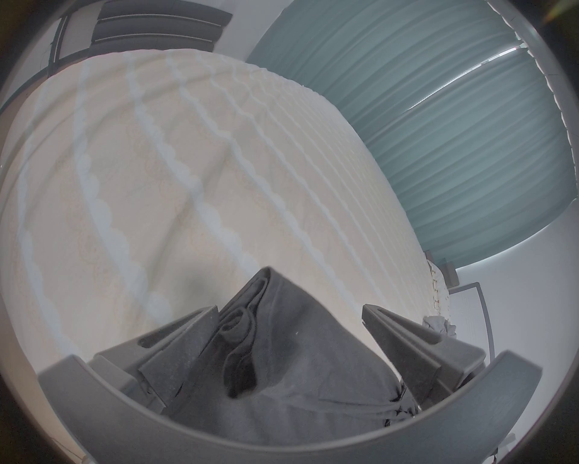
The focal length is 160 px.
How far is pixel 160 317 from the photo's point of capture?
0.253ft

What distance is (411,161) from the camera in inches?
41.83

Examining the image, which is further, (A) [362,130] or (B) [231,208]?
(A) [362,130]

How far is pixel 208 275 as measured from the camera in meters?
0.110

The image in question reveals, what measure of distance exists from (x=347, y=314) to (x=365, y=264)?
0.381ft

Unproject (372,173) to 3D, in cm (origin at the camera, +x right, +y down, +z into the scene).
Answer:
(40.1, -28.0, 67.0)

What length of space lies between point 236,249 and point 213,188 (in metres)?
0.062

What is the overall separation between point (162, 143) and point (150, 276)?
123 millimetres

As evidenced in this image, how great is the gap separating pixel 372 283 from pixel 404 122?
4.719 feet

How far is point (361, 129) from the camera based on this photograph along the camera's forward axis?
1165mm

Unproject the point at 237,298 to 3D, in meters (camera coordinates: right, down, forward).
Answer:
(-0.040, 0.052, 0.114)

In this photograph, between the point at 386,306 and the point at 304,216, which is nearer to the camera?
the point at 304,216

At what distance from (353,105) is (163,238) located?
1626 millimetres

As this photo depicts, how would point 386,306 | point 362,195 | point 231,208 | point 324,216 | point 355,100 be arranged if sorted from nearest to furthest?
1. point 231,208
2. point 324,216
3. point 386,306
4. point 362,195
5. point 355,100

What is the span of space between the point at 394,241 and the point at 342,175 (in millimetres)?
310

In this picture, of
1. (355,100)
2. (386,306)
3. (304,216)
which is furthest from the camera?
(355,100)

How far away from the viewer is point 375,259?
31.6cm

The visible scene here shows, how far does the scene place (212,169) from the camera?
5.59 inches

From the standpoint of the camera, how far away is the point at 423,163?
1011 mm

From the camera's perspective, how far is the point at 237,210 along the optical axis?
147 mm

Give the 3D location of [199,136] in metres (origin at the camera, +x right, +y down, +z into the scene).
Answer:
(-0.100, -0.106, 0.143)

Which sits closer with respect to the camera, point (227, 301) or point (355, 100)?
point (227, 301)

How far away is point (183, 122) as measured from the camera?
134 mm
